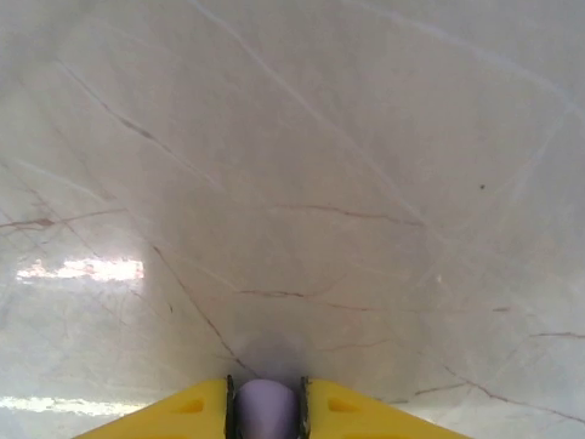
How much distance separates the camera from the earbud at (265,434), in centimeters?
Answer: 8 centimeters
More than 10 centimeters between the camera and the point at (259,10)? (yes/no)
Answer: no
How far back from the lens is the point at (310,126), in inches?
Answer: 3 inches
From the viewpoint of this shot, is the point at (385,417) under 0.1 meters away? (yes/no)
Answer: yes
